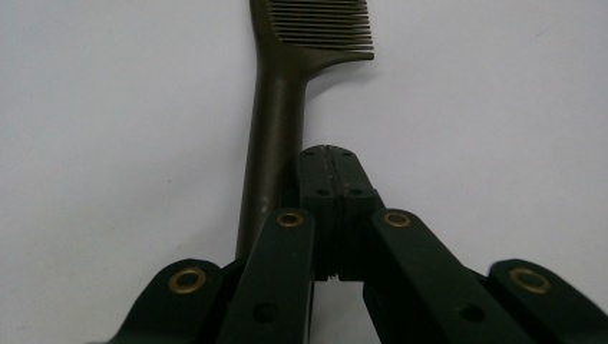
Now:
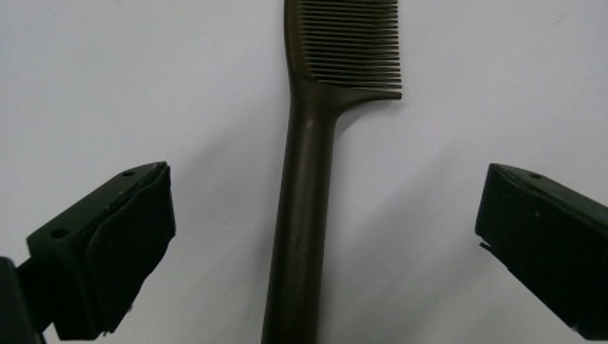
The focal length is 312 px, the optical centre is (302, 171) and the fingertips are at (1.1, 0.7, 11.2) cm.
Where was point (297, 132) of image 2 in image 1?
[266, 88]
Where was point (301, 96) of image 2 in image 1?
[269, 57]
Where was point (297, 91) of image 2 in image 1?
[265, 52]
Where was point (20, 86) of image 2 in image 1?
out of view
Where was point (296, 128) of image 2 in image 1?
[264, 85]
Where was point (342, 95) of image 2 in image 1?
[312, 57]
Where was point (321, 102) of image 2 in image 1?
[291, 63]
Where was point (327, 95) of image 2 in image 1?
[297, 56]
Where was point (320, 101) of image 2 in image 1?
[289, 61]
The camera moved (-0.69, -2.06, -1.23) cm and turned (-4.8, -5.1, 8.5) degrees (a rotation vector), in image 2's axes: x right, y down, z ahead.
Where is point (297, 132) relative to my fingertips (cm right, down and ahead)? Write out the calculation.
In image 1: (266, 88)
Lens distortion: small
Without the rotation = (266, 88) rotated by (4.8, 5.1, -8.5) degrees = (279, 65)
Disparity in y = 65 - 132 = -67 px
Pixels from centre = 65 - 171 = -106 px
Depth = (focal length * move down - pixels from centre * move ahead) / disparity = (312 * (-2.06) - (-106) * (-1.23)) / (-67) = (-642.72 - 130.38) / (-67) = -773.1 / (-67) = 11.5 cm
Right of the camera = (x - centre x) * depth / focal length = (297 - 302) * 11.5 / 312 = -0.2 cm
Down from the camera = (y - centre y) * depth / focal length = (132 - 171) * 11.5 / 312 = -1.4 cm
Offset = (right, down, depth) - fingertips = (-0.2, -1.4, 11.5) - (1.1, 0.7, 11.2) = (-1.3, -2.1, 0.3) cm
If I closed now, would that point be between the fingertips? no
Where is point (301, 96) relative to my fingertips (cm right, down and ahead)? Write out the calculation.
In image 1: (269, 57)
Lens distortion: small
Without the rotation = (269, 57) rotated by (4.8, 5.1, -8.5) degrees = (277, 32)
Disparity in y = 32 - 96 = -64 px
Pixels from centre = 32 - 171 = -139 px
Depth = (focal length * move down - pixels from centre * move ahead) / disparity = (312 * (-2.06) - (-139) * (-1.23)) / (-64) = (-642.72 - 170.97) / (-64) = -813.69 / (-64) = 12.7 cm
Right of the camera = (x - centre x) * depth / focal length = (301 - 302) * 12.7 / 312 = 0.0 cm
Down from the camera = (y - centre y) * depth / focal length = (96 - 171) * 12.7 / 312 = -3.1 cm
Offset = (right, down, depth) - fingertips = (0.0, -3.1, 12.7) - (1.1, 0.7, 11.2) = (-1.1, -3.8, 1.5) cm
If I closed now, would that point be between the fingertips? no
